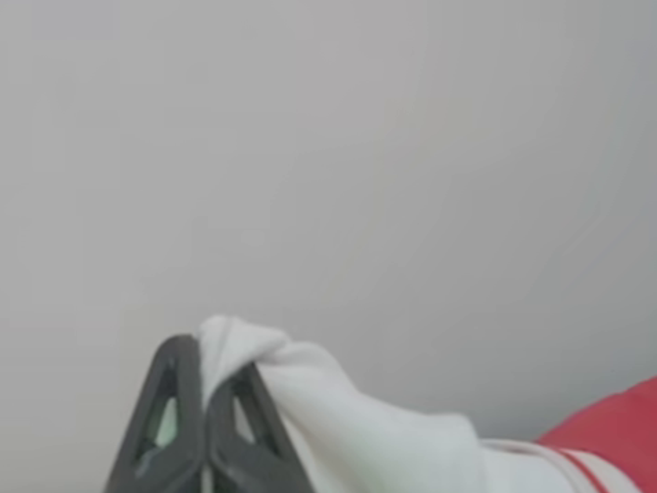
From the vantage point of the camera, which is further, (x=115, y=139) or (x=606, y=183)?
(x=606, y=183)

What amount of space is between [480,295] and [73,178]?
14.46 inches

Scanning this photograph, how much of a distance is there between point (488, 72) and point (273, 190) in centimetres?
17.3

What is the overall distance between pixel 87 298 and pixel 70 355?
5.9cm

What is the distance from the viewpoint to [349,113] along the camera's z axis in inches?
19.34

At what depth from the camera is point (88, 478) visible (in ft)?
1.970

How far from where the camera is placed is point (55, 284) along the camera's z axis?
482mm

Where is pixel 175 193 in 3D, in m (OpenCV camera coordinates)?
(-0.106, -0.038, 0.478)

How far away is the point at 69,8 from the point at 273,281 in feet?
0.844

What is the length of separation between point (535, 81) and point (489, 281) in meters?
0.179

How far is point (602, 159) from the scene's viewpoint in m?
0.591

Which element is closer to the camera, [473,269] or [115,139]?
[115,139]

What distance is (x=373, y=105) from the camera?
494mm

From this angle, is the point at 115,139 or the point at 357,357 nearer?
the point at 115,139

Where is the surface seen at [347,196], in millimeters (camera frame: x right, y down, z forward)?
(15, -38, 528)

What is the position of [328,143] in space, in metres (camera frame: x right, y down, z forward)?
(0.001, -0.074, 0.499)

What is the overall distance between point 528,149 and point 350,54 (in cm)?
17.4

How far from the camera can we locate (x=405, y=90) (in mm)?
496

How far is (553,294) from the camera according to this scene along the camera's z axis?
660mm

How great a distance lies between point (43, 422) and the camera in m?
0.548

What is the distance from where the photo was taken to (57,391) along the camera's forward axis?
1.759ft
